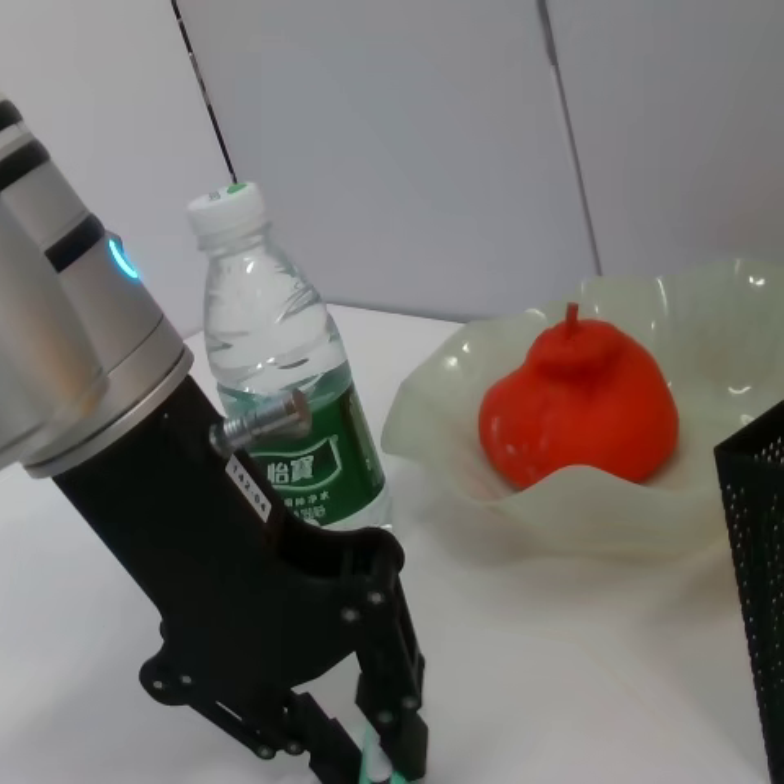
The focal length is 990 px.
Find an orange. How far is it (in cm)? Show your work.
Location: (575, 410)
Endpoints: (522, 364), (644, 481)
Span in the image = √((644 - 522)² + (481 - 364)²) = 169 px
Physical span ≈ 7.2 cm
Distance = focal length · physical span / span in the image = 990 · 7.2 / 169 = 42.2 cm
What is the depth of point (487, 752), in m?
0.33
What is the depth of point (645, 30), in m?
0.48
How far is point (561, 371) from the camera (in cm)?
43.5
